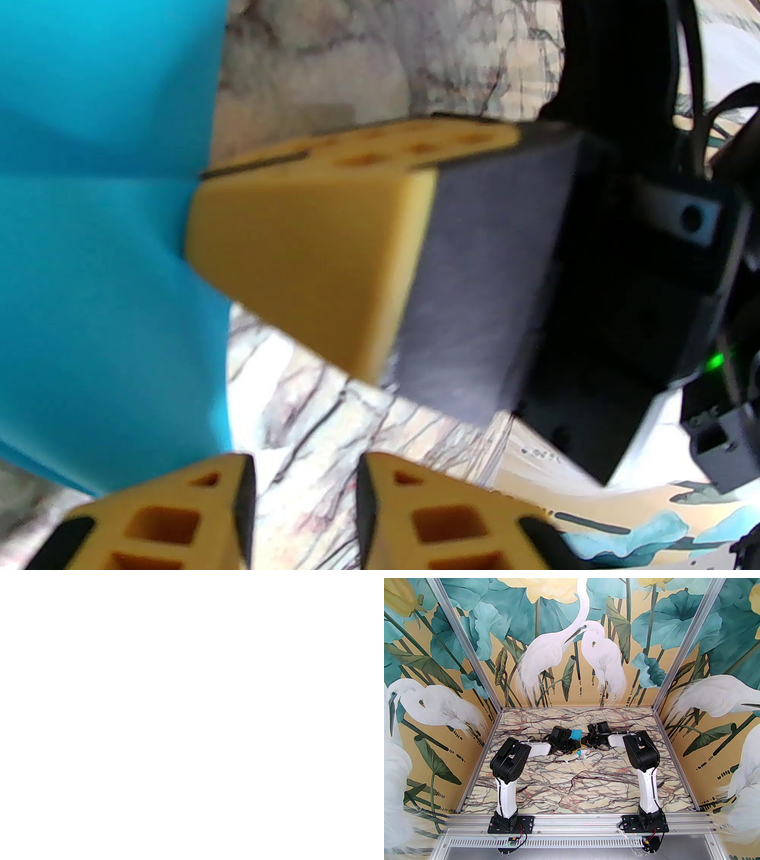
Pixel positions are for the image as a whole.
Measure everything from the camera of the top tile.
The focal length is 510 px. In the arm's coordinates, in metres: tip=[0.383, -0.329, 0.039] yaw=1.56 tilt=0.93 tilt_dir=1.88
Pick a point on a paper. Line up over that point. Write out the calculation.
Paper: at (33, 151)
Where the gripper would land: (192, 411)
Gap right in the picture ≈ -0.031 m
Gap up in the picture ≈ 0.060 m
Picture right, in the arm's axes = (cos(yaw), sin(yaw)) = (cos(1.56), sin(1.56)) = (0.011, 1.000)
Picture up, in the arm's axes = (-sin(yaw), cos(yaw)) = (-1.000, 0.011)
Move = gap right × picture right + gap up × picture up = -0.031 × (0.011, 1.000) + 0.060 × (-1.000, 0.011) = (-0.060, -0.030) m
New position = tip + move = (0.383, -0.329) + (-0.060, -0.030) = (0.323, -0.359) m
Distance to move = √((-0.060)² + (-0.030)²) = 0.067 m
Already lined up (within 0.02 m)? 0.067 ≥ 0.02, so no
